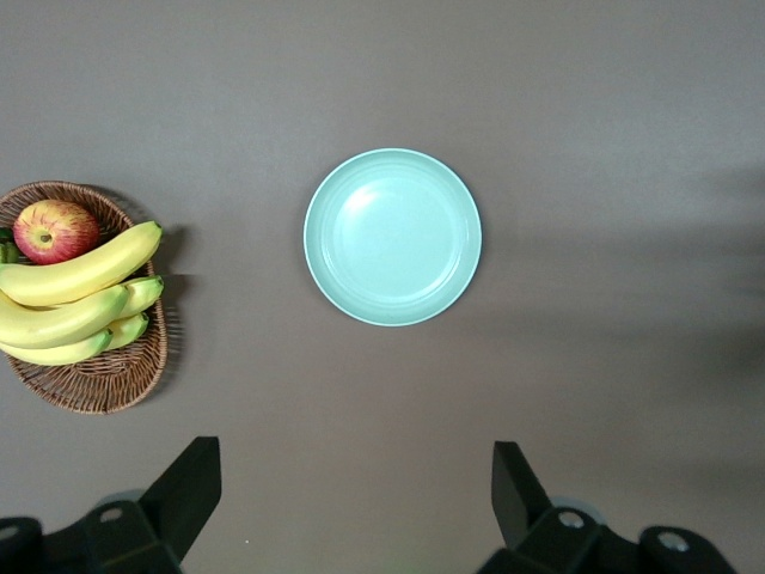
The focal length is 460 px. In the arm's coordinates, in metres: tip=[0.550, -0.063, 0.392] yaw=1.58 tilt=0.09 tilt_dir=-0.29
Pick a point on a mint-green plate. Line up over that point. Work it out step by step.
Mint-green plate: pixel (391, 232)
Going straight down, the gripper lands at: (386, 288)
Error right in the picture ≈ 0.008 m
Error up in the picture ≈ 0.065 m
Picture right, in the arm's axes = (cos(yaw), sin(yaw)) = (cos(1.58), sin(1.58)) = (-0.009, 1.000)
Picture up, in the arm's axes = (-sin(yaw), cos(yaw)) = (-1.000, -0.009)
Move = error right × picture right + error up × picture up = 0.008 × (-0.009, 1.000) + 0.065 × (-1.000, -0.009) = (-0.065, 0.007) m
Goal = tip + move = (0.550, -0.063) + (-0.065, 0.007) = (0.485, -0.056) m
Distance to move = √((-0.065)² + 0.007²) = 0.065 m
Already lined up (within 0.02 m)? 0.065 ≥ 0.02, so no
